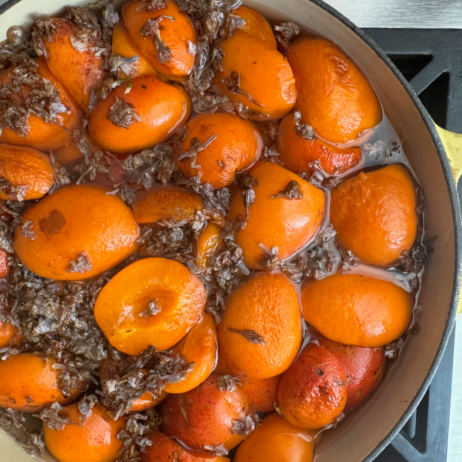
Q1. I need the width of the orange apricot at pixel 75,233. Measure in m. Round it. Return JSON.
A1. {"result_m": 0.04}

